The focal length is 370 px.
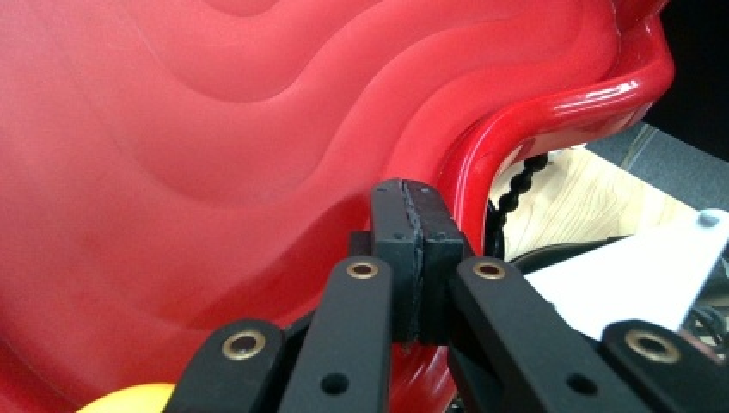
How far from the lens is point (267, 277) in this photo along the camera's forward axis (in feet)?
0.374

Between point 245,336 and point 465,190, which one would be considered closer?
point 245,336

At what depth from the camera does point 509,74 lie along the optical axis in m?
0.151

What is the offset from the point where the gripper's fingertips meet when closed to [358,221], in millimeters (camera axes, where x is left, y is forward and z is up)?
(12, 12, -3)

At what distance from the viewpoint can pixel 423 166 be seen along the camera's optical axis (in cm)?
13.1

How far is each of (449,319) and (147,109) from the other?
0.095 meters

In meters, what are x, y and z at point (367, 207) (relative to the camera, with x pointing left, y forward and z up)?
(-0.001, 0.124, 0.000)

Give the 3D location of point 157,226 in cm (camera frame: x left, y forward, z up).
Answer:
(5.7, 10.2, -0.5)

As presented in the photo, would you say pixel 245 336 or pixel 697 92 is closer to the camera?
pixel 245 336

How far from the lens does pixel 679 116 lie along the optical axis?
1.257 m

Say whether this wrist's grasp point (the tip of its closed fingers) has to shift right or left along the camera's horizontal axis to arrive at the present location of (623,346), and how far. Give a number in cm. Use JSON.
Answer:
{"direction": "right", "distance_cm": 2.9}

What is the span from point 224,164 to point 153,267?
0.034 m

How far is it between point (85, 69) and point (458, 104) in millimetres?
116

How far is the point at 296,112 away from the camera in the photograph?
0.390 ft

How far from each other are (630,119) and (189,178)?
168 mm

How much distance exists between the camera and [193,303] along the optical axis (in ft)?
0.349

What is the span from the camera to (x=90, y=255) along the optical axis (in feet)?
0.316

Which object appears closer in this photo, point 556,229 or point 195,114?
point 195,114

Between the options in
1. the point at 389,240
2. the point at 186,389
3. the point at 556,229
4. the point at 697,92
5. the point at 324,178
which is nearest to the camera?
the point at 186,389

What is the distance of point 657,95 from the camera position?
0.489 ft

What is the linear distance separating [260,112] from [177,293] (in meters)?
0.058

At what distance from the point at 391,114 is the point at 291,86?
0.036 metres

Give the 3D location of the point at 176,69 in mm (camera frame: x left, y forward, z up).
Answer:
(54, 105, 39)

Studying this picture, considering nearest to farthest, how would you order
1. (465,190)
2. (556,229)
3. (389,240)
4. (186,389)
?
(186,389), (389,240), (465,190), (556,229)

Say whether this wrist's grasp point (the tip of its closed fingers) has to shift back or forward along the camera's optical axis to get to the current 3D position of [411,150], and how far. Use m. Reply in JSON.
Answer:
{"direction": "forward", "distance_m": 0.020}

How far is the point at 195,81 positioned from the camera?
10.7 centimetres

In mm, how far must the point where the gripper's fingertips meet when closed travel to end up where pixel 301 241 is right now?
32
